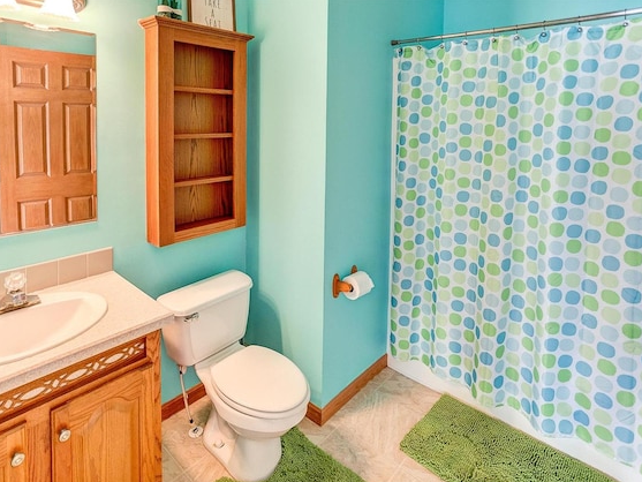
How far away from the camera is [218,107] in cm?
214

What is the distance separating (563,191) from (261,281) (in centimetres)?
147

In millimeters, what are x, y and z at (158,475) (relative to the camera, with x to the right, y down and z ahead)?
(-588, 848, 1593)

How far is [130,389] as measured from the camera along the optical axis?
1.45 metres

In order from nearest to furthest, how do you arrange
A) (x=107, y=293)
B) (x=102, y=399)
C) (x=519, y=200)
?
(x=102, y=399), (x=107, y=293), (x=519, y=200)

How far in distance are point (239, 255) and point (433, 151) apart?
1143 mm

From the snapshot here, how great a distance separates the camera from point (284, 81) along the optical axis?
2079 mm

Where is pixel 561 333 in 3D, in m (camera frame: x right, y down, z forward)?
(1.01, 0.39, 1.89)

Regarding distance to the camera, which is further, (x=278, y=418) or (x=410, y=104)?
(x=410, y=104)

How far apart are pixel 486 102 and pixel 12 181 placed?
75.7 inches

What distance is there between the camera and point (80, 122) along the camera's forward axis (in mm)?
1655

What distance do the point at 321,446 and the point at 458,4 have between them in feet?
8.02

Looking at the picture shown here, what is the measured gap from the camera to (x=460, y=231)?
7.11ft

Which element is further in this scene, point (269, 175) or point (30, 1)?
point (269, 175)

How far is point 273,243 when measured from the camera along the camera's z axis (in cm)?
227

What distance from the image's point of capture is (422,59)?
86.6 inches

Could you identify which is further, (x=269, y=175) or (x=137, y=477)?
(x=269, y=175)

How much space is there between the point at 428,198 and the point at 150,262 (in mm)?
1388

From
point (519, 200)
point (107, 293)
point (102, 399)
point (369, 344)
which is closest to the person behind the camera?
point (102, 399)

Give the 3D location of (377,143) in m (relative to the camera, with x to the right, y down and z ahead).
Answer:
(0.29, -0.50, 2.30)

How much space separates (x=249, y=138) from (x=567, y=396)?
189 centimetres

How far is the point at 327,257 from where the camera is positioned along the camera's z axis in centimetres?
209

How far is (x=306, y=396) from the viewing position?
5.94 feet
